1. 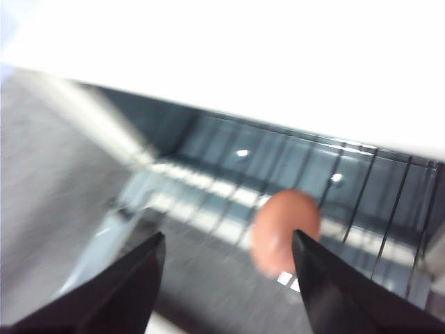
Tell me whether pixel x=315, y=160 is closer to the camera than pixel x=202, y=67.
No.
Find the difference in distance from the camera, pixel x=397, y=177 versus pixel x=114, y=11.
0.075 meters.
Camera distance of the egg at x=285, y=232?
0.209 meters.
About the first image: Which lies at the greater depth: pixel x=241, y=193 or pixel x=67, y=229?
Pixel x=67, y=229.
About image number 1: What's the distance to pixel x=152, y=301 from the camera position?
0.106 meters.
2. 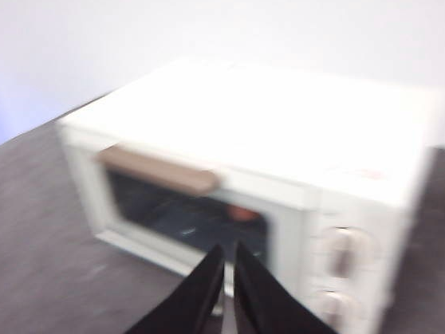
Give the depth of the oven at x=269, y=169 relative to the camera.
0.281 meters.
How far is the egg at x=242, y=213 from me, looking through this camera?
0.339 meters.
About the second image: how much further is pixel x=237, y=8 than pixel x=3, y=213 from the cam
0.091 meters.
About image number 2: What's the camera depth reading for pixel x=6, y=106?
1.207 meters.
